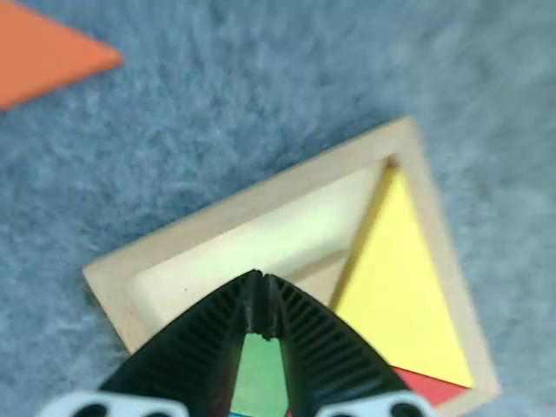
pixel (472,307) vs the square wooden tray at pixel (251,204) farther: pixel (472,307)
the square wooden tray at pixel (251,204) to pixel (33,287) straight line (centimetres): 8.0
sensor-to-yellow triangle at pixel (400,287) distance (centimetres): 14.5
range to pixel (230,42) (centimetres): 12.5
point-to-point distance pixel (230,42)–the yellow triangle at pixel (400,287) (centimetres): 10.3
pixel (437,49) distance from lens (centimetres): 13.5
